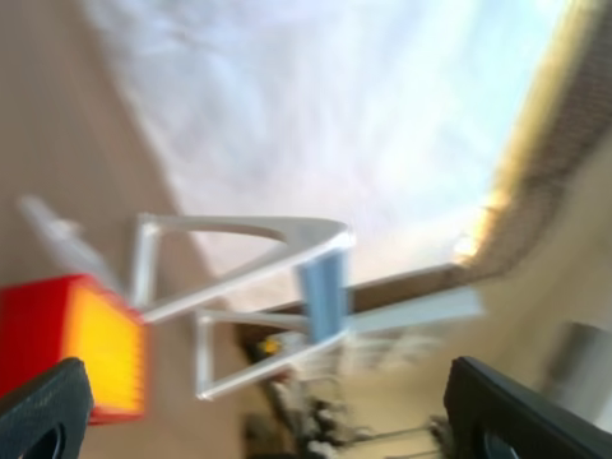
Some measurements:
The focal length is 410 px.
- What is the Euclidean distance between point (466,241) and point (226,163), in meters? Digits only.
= 0.696
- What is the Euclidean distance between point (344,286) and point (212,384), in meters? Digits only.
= 0.294
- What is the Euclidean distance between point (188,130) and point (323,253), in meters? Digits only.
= 0.325
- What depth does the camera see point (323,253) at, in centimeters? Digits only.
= 50.3
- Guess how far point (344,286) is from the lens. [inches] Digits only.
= 23.7
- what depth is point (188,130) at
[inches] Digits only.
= 25.9
